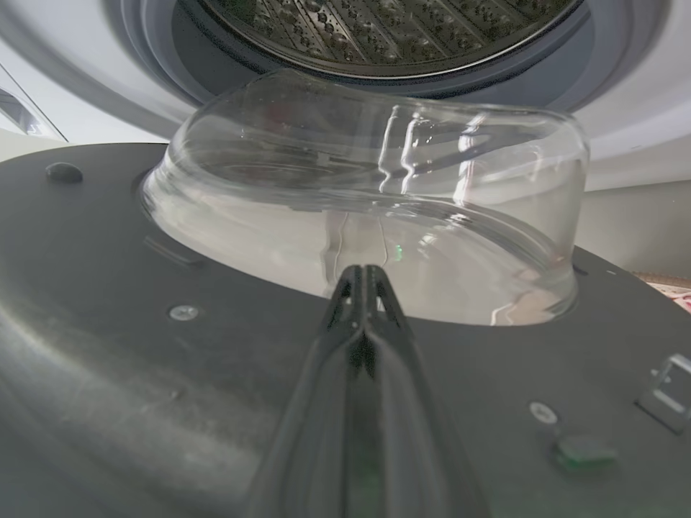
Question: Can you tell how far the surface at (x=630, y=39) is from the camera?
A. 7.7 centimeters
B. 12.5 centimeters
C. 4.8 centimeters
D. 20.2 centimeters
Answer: D

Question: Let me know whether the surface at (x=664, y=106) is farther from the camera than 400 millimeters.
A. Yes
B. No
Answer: B

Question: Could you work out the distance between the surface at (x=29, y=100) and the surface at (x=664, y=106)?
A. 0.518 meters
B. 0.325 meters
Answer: A

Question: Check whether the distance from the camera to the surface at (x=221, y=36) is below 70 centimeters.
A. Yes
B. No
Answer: A

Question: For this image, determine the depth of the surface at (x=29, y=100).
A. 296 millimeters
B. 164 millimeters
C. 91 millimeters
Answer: A

